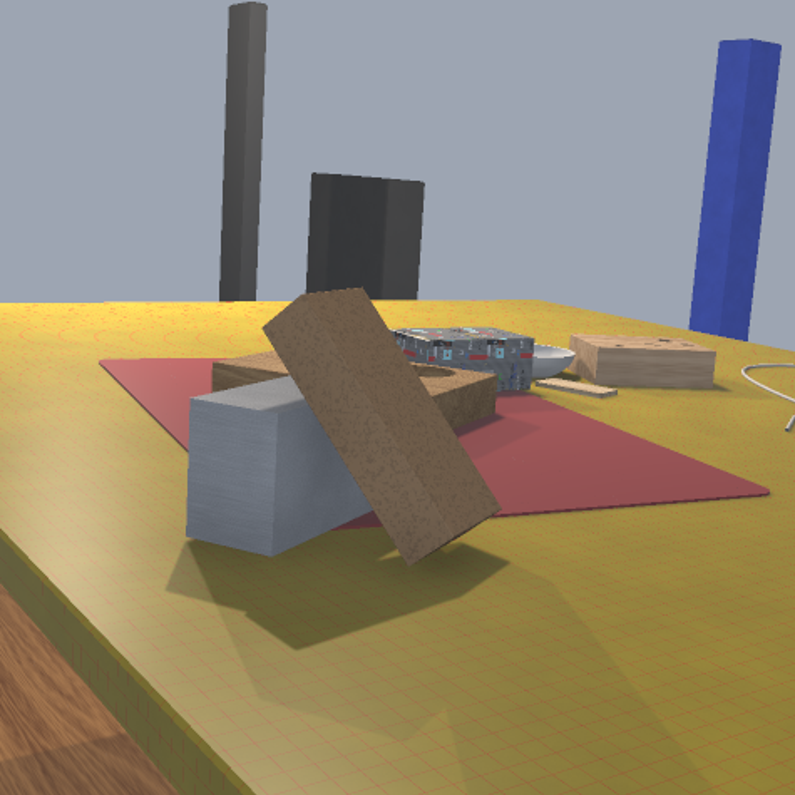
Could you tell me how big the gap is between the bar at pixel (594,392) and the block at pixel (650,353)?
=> 1.1 inches
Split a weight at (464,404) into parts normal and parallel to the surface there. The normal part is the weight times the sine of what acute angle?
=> 0 degrees
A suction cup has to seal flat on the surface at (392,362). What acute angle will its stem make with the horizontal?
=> 40 degrees
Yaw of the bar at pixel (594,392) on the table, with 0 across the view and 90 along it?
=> 39 degrees
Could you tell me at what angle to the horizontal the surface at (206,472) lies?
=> 90 degrees
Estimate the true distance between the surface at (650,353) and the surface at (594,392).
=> 4.1 inches
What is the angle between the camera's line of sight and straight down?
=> 79 degrees
